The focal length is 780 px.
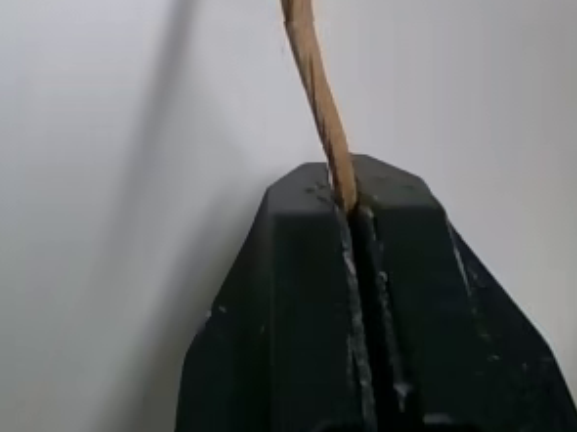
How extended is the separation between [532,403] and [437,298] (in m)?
0.012

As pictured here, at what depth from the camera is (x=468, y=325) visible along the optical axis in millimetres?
69

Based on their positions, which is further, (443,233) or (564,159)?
(564,159)

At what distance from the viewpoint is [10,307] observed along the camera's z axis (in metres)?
0.093

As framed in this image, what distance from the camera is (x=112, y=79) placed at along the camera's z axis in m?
0.100

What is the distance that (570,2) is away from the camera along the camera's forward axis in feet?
0.492

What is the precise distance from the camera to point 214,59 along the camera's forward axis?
0.108 m

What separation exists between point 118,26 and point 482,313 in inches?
2.39

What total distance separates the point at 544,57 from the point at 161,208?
82mm

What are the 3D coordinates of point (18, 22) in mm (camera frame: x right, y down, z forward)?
(-34, -24, 94)

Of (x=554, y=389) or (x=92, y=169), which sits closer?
(x=554, y=389)

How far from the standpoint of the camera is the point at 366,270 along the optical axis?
2.89 inches

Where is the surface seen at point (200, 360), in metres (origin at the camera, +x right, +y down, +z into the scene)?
(-0.007, 0.012, 0.067)

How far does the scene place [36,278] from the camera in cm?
9.4

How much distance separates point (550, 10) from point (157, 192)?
0.089 meters

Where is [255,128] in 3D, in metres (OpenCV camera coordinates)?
(-0.005, -0.013, 0.111)

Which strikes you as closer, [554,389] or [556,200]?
[554,389]

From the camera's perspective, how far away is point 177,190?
4.11 inches

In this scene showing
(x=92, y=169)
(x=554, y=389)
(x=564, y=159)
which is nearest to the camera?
(x=554, y=389)

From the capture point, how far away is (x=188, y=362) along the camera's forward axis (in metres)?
0.067

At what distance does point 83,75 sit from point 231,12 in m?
0.025

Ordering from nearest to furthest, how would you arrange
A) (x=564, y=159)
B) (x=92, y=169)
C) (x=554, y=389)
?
(x=554, y=389) < (x=92, y=169) < (x=564, y=159)
